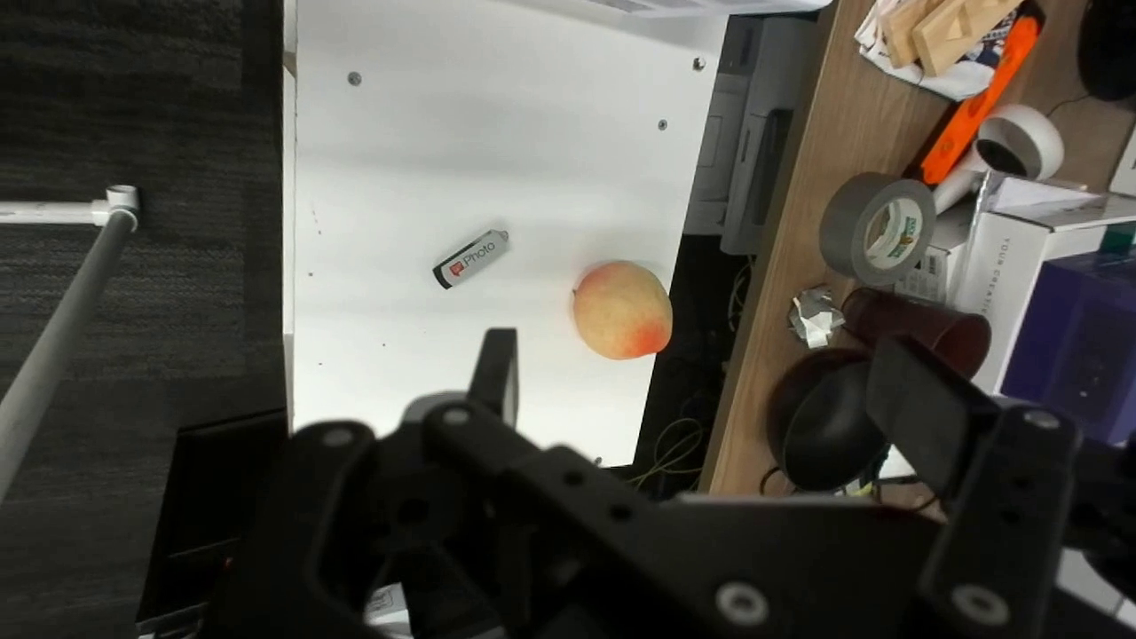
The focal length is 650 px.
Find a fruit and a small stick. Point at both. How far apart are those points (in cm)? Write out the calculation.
Fruit: at (623, 311), depth ≈ 46.7 cm
Small stick: at (471, 257), depth ≈ 46.3 cm
Difference across the image ≈ 11.5 cm
Depth difference = 46.7 − 46.3 = 0.4 cm
Straight-line distance = √(difference across the image² + depth difference²) = √(11.5² + 0.4²) = 11.5 cm
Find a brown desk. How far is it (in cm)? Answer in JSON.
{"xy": [829, 123], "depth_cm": 65.4}
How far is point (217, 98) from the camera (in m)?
1.044
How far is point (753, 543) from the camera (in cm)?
8.3
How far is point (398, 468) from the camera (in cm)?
11.0
